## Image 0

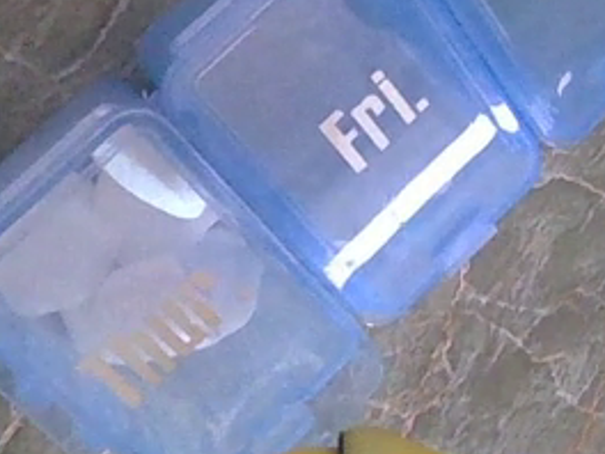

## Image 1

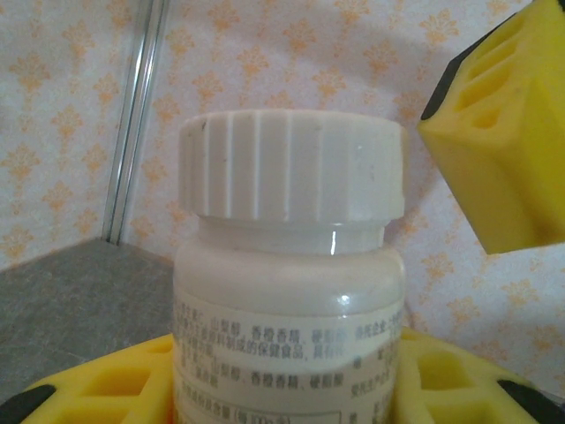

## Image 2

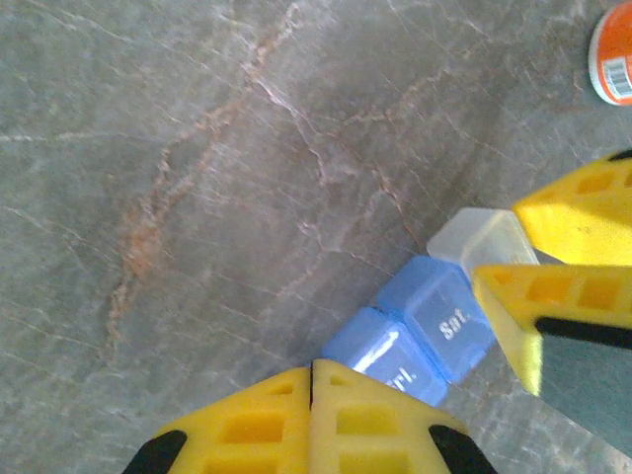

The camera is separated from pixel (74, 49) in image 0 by 10.1 centimeters.
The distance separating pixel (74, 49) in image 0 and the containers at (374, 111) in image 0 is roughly 3.5 centimeters.
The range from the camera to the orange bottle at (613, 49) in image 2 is 16.3 centimeters.
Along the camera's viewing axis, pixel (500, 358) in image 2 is 18.1 centimeters out.
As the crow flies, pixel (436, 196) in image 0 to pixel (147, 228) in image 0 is 3.1 centimeters.
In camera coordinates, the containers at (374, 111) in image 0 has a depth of 9.2 centimeters.
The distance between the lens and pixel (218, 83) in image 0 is 8.6 centimeters.
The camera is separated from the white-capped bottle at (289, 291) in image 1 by 5.4 centimeters.
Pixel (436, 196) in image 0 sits 9.8 centimeters from the camera.
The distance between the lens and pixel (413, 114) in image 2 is 14.3 centimeters.
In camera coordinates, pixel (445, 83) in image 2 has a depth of 14.6 centimeters.
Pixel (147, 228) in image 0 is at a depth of 9.0 centimeters.
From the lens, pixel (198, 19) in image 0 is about 8.5 centimeters away.
